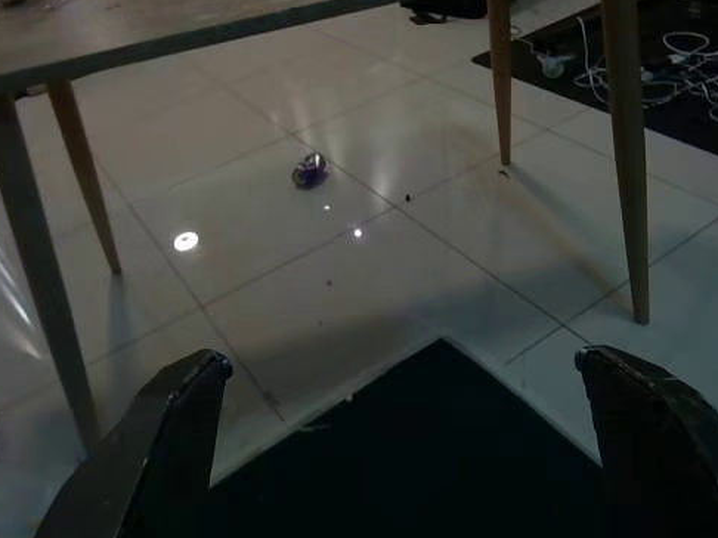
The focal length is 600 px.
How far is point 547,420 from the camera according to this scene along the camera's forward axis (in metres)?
0.98

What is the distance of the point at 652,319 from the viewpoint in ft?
3.74

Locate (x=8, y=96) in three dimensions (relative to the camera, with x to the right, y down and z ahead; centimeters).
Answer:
(-39.4, -19.3, 68.5)

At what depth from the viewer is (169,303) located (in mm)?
1289

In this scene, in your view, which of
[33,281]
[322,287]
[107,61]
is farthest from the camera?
[322,287]

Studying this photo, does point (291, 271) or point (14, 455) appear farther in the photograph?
point (291, 271)

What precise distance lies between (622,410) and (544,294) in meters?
1.16

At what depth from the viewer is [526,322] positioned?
1.16 meters

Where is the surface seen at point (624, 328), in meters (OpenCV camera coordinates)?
(0.497, 0.113, 1.128)

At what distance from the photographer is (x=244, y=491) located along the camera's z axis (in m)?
0.93

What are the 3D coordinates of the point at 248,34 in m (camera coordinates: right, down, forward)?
(-0.118, -0.250, 0.654)

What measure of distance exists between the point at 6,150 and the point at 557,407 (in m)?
0.89

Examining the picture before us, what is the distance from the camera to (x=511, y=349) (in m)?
1.11

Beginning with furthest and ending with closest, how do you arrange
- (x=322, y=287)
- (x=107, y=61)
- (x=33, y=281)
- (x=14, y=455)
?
(x=322, y=287), (x=14, y=455), (x=33, y=281), (x=107, y=61)

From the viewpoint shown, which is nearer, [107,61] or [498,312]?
[107,61]

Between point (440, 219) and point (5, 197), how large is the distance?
92.5 centimetres

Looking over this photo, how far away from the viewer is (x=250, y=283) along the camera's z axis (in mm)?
1316

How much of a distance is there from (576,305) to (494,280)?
0.17 metres

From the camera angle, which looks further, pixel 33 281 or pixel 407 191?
pixel 407 191

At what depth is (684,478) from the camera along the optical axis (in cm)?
7.6

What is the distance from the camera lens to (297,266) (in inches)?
52.99

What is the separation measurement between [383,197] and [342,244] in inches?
7.94

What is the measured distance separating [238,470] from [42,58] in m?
0.65
